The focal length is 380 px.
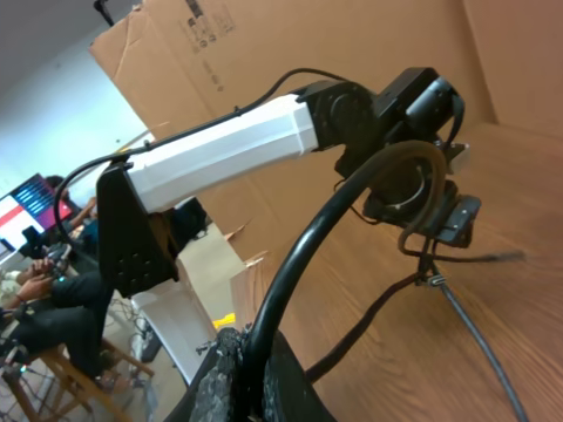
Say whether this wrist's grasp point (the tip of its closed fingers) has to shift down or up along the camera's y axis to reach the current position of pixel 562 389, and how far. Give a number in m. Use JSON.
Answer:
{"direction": "down", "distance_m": 0.173}

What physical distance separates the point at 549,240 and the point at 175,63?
802 mm

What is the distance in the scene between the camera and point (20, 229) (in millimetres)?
2698

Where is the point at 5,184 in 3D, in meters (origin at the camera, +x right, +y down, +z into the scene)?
(-2.805, -0.268, 3.687)

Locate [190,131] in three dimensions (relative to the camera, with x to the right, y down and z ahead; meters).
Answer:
(-0.091, -0.079, 0.377)

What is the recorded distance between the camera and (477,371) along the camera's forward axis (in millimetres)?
521

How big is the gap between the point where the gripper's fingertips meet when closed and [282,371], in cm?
2.6

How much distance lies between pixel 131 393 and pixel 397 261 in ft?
6.766

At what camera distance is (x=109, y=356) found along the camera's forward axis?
199.6 cm

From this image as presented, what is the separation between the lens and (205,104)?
0.890 meters

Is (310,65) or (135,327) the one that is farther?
(135,327)

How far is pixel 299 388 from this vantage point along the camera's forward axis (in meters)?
0.064

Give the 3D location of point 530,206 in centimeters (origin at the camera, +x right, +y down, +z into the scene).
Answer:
(45.2, -0.8, 71.2)

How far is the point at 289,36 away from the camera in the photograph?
0.879m

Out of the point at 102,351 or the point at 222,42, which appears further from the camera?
the point at 102,351

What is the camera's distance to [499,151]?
2.943 feet

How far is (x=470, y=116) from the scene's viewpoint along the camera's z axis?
1.039 meters

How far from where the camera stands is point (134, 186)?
347 millimetres

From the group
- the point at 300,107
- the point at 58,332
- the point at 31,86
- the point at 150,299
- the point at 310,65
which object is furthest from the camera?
the point at 31,86

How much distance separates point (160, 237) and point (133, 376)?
226.3 centimetres

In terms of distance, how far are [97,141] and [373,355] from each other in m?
3.805

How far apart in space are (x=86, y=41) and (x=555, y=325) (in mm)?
4049

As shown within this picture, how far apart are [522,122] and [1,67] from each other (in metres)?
4.167

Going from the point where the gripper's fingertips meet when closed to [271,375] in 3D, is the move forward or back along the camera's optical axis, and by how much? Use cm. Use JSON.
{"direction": "back", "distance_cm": 2.5}

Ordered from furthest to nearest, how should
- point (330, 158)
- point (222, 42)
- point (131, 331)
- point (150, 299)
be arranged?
point (131, 331), point (330, 158), point (222, 42), point (150, 299)

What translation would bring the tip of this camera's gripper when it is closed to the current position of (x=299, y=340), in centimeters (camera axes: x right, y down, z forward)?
(3.9, 21.4, 63.9)

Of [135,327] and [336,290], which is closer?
[336,290]
